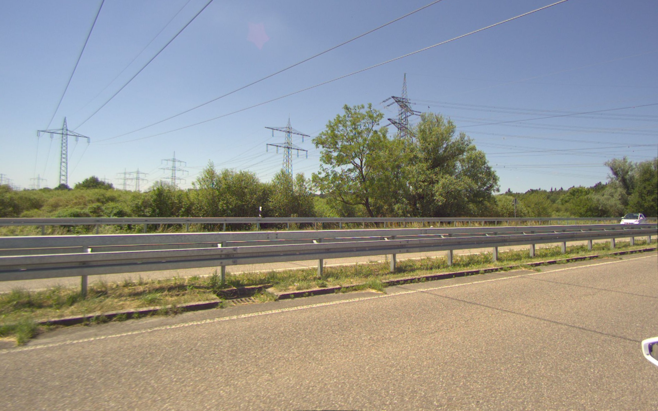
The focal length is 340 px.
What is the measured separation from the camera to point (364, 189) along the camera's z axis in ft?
118

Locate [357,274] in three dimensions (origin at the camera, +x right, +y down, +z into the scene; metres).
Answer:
(0.53, 1.33, 6.97)

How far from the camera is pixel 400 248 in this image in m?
7.83

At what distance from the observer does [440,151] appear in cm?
3897

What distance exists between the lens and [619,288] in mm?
6471

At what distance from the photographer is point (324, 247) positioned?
6.82m

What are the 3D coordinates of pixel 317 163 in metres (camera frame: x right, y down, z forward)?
(-1.45, -4.57, 36.19)

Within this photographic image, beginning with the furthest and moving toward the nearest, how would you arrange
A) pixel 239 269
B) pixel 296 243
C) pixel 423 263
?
pixel 423 263 → pixel 239 269 → pixel 296 243

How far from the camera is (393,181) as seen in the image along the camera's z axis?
36.5 metres

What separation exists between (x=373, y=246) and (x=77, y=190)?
32746 millimetres

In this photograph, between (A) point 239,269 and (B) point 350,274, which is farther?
(A) point 239,269

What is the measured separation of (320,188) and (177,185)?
16040mm

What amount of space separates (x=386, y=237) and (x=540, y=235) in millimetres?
6570

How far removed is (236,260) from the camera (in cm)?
589

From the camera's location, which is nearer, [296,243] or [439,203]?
[296,243]

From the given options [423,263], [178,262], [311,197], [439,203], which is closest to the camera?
[178,262]

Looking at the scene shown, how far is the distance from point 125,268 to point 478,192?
4220 centimetres

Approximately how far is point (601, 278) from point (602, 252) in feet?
17.7

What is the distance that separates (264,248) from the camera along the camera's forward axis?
6138 millimetres

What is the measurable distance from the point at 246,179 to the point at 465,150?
3005 cm

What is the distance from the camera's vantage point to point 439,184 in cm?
3680

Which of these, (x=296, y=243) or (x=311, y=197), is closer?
(x=296, y=243)

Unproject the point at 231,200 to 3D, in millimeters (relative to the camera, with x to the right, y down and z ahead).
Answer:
(-7916, -556, 26717)
